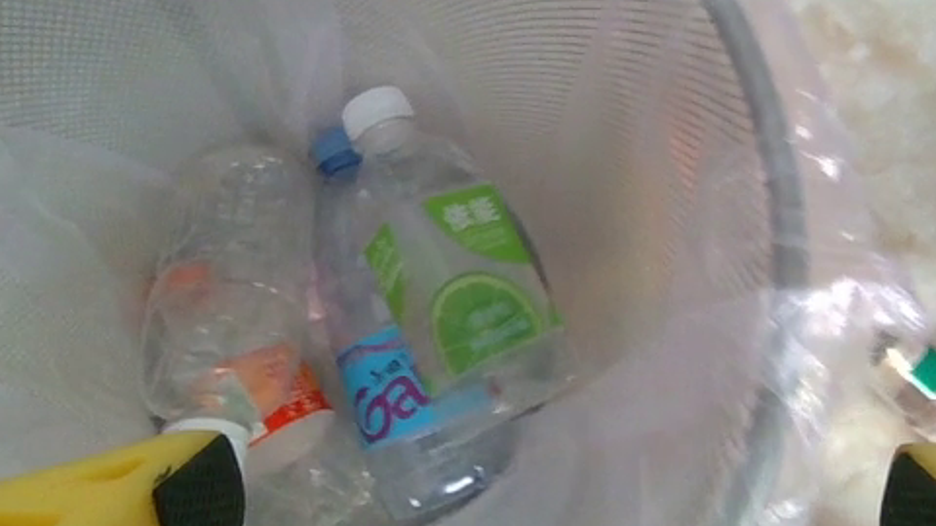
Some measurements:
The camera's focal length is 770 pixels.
If your eyes travel up the frame, which of the blue-labelled bottle @ column 390, row 404 or the green-labelled bottle @ column 457, row 297 is the final one they meet?

The green-labelled bottle.

With y measured upward from the image's bottom edge, is the y of the green-labelled bottle @ column 457, row 297 greater than the y of the blue-labelled bottle @ column 390, row 404?

Yes.

